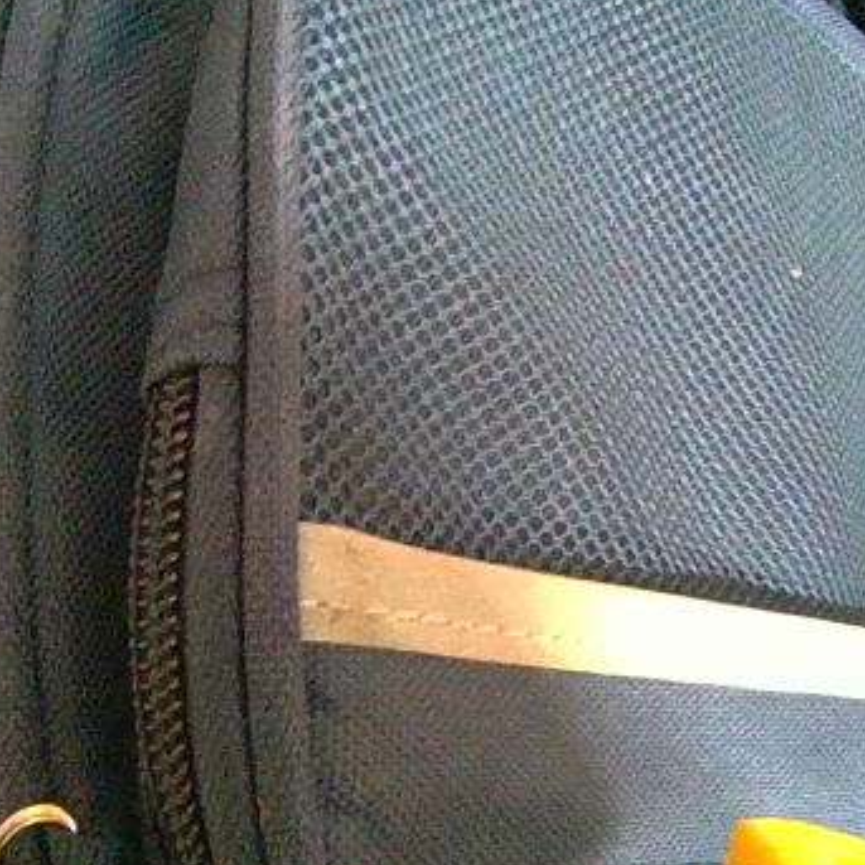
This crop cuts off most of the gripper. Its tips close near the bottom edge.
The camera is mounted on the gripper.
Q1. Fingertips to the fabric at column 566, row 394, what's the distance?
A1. about 1.9 inches

